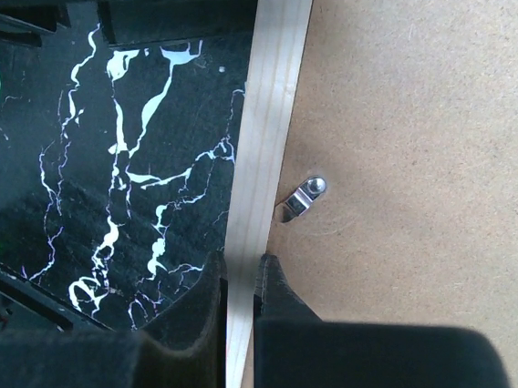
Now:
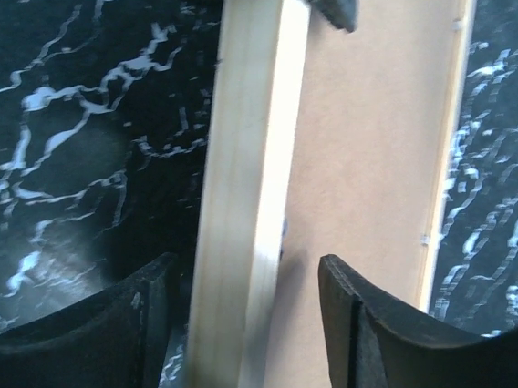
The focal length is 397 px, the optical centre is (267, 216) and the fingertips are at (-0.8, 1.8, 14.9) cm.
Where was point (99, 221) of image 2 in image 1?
[213, 203]
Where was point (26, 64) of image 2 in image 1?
[95, 22]
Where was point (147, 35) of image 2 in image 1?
out of view
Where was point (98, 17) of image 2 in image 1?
out of view
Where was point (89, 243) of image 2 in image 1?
[210, 228]
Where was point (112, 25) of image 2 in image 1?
out of view
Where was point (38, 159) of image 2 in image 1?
[138, 137]
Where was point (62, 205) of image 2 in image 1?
[173, 187]
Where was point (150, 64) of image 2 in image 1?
out of view
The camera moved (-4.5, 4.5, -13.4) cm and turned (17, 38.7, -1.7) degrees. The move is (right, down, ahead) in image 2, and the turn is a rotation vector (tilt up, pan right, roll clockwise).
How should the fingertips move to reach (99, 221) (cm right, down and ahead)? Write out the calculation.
Same point in image 1: (213, 203)
Lens distortion: small
Without the rotation = (213, 203) rotated by (-17, -38.7, 1.7) degrees = (-167, 343)
Shift in x = -167 - 99 = -266 px
Pixels from centre = -167 - 267 = -434 px
Depth = (focal length × move right - pixels from centre × move ahead) / shift = (397 × (-4.5) - (-434) × (-13.4)) / (-266) = (-1786.5 - 5815.6) / (-266) = -7602.1 / (-266) = 28.6 cm
Right of the camera = (x - centre x) × depth / focal length = (99 - 267) × 28.6 / 397 = -12.1 cm
Down from the camera = (y - centre y) × depth / focal length = (221 - 216) × 28.6 / 397 = 0.4 cm
Offset = (right, down, depth) - fingertips = (-12.1, 0.4, 28.6) - (-0.8, 1.8, 14.9) = (-11.3, -1.4, 13.7) cm
Is that point where the fingertips would close? no
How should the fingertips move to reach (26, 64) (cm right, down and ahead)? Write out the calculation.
Same point in image 1: (95, 22)
Lens distortion: small
Without the rotation = (95, 22) rotated by (-17, -38.7, 1.7) degrees = (-377, 47)
Shift in x = -377 - 26 = -403 px
Pixels from centre = -377 - 267 = -644 px
Depth = (focal length × move right - pixels from centre × move ahead) / shift = (397 × (-4.5) - (-644) × (-13.4)) / (-403) = (-1786.5 - 8629.6) / (-403) = -10416.1 / (-403) = 25.8 cm
Right of the camera ≈ -15.9 cm
Down from the camera ≈ -10.0 cm
Offset = (right, down, depth) - fingertips = (-15.9, -10.0, 25.8) - (-0.8, 1.8, 14.9) = (-15.1, -11.8, 10.9) cm
Is that point where the fingertips would close? no
